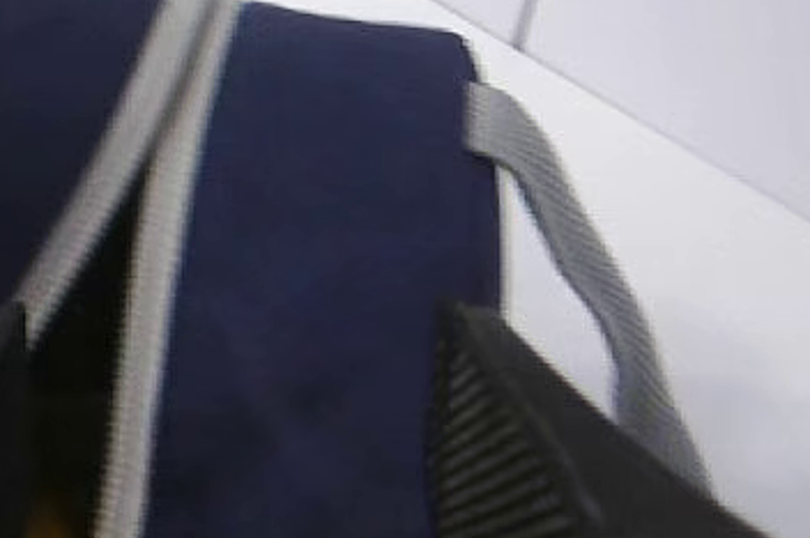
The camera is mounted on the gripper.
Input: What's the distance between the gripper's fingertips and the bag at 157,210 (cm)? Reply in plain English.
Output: The straight-line distance between the gripper tips and the bag is 7.8 centimeters.
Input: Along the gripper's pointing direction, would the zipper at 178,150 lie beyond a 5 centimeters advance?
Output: Yes.
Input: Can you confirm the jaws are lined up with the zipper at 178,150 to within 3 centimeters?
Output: Yes.
